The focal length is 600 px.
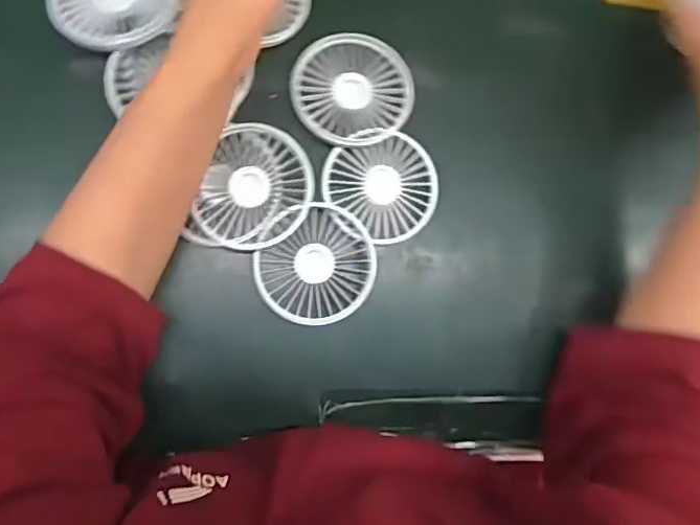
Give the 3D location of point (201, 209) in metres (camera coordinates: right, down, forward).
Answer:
(-0.107, -0.038, 0.424)

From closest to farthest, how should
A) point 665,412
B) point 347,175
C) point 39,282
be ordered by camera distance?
point 39,282, point 665,412, point 347,175

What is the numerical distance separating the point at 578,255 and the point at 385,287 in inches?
6.29

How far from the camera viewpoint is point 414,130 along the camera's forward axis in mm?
461

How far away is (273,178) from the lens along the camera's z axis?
1.417ft

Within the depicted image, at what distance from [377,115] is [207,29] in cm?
16.8

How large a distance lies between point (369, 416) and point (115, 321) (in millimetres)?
210

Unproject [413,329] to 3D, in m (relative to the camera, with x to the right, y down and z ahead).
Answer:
(0.049, 0.052, 0.464)

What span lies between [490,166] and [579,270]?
11.1 centimetres

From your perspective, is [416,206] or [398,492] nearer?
[398,492]

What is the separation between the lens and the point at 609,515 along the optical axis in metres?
0.332

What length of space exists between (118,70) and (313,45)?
0.143m

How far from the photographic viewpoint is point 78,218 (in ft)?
1.083

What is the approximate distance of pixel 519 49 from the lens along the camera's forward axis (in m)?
0.476

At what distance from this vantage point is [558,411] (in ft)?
1.498

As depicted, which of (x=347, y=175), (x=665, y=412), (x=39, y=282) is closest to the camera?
(x=39, y=282)

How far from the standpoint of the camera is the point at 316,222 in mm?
442

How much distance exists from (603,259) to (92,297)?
0.407 meters

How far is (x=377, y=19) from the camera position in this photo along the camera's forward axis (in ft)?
1.509

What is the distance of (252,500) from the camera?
318 millimetres

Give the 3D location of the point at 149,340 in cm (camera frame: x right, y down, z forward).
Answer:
(-12.9, 5.0, 37.7)

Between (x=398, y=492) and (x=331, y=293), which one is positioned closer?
(x=398, y=492)

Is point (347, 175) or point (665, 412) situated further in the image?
point (347, 175)
